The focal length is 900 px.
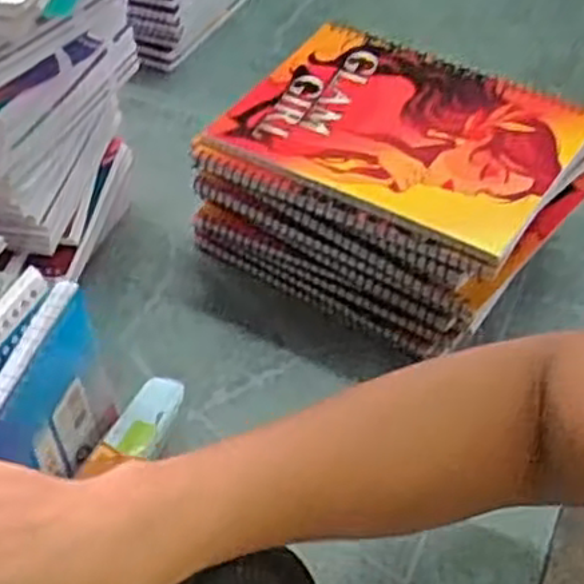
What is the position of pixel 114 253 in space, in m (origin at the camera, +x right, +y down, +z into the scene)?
(-0.126, -0.028, 0.636)

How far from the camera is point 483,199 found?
0.54m

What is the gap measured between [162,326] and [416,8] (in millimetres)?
433

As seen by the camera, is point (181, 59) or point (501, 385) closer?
point (501, 385)

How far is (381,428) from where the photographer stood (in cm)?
35.5

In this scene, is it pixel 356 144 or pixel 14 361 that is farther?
pixel 356 144

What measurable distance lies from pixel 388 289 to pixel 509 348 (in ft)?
0.54

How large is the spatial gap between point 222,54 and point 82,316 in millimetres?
330

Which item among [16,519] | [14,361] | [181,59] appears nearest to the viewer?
[16,519]

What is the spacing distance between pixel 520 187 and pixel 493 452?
0.22 m

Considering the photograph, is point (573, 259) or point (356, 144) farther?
point (573, 259)

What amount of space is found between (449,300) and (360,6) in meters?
0.43

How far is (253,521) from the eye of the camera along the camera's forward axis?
31.2 centimetres

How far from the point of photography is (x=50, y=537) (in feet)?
0.89

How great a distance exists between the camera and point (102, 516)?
28.4cm

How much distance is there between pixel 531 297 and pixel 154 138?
1.075ft

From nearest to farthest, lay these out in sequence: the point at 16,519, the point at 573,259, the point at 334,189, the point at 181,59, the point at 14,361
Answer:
the point at 16,519, the point at 14,361, the point at 334,189, the point at 573,259, the point at 181,59

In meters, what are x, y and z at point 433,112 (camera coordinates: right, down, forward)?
(0.089, -0.113, 0.596)

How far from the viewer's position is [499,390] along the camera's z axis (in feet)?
1.23

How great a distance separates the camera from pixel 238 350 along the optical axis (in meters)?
0.59

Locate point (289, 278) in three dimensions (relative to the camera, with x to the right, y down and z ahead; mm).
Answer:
(-2, -9, 616)

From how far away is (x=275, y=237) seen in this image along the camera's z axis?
597mm

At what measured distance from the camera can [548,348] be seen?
15.78 inches
